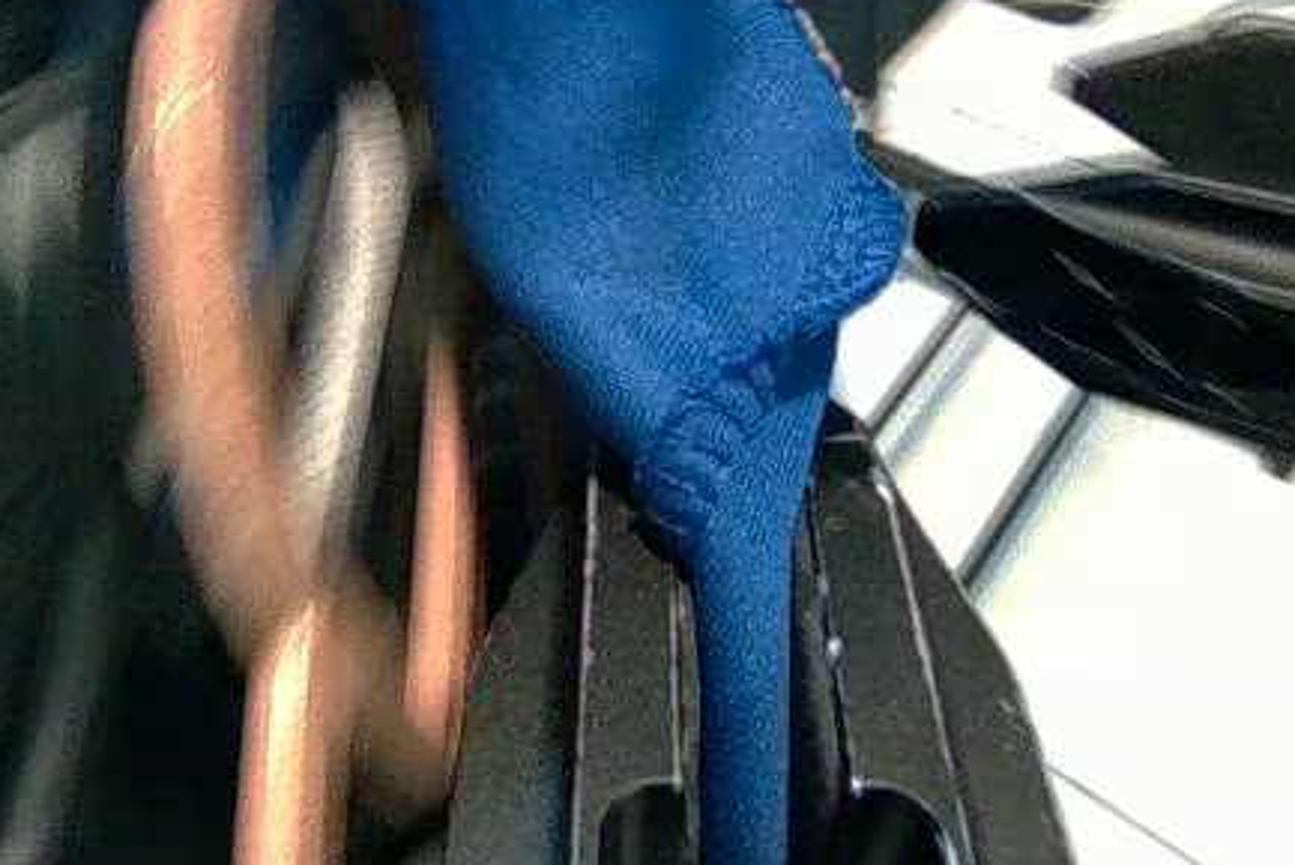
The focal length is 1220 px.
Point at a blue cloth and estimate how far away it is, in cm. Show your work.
Position in the image: (665, 199)
Edges: (507, 305), (886, 185)
Apparent span = sqrt((886 - 507)^2 + (305 - 185)^2) = 398 px
Physical span: about 2.9 cm
Depth = focal length * physical span / apparent span = 1220 * 2.9 / 398 = 8.9 cm
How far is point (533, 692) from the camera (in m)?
0.069
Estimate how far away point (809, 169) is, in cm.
8.6
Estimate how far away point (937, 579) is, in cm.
7.9
